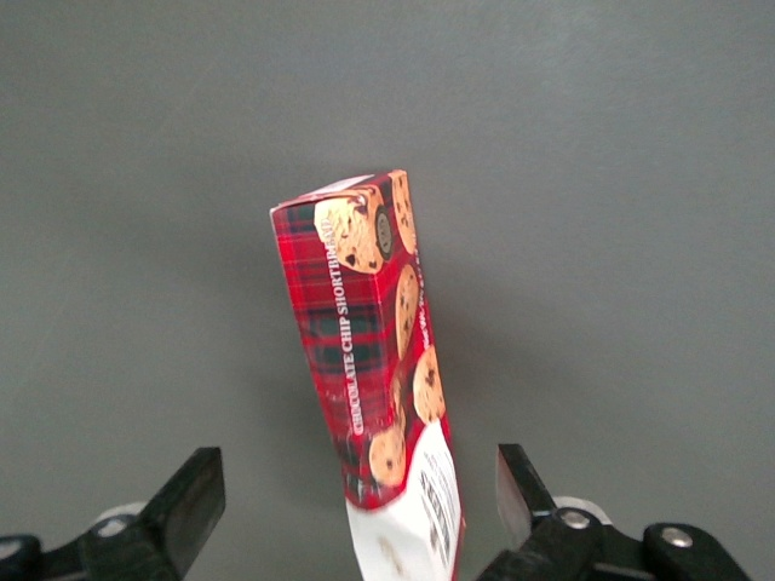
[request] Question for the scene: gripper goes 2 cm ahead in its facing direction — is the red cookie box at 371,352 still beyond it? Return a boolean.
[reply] True
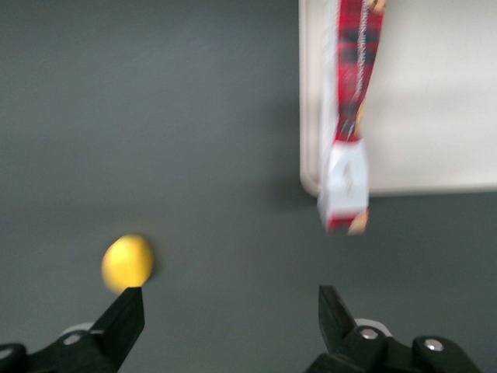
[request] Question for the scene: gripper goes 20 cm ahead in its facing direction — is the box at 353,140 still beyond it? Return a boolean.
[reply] False
